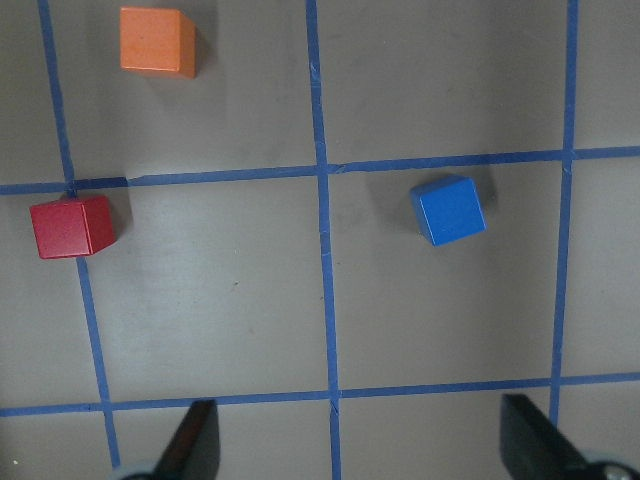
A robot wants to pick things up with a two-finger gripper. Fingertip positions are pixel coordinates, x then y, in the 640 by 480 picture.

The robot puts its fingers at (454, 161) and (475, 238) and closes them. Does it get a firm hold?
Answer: Yes

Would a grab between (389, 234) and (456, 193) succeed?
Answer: No

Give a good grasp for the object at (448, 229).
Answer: [[407, 220], [480, 195]]

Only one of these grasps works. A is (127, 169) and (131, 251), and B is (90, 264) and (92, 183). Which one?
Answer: B

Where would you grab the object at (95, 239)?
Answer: [[69, 188], [87, 261]]

